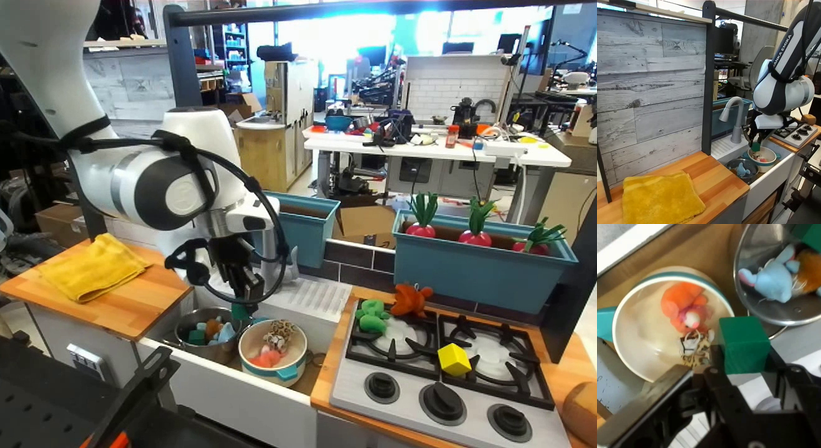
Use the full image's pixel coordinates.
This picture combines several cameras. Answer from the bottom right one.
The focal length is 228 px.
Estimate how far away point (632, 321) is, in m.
0.263
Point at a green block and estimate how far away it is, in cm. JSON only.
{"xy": [745, 345], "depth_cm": 14.5}
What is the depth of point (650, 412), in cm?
9.4
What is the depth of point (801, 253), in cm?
23.6
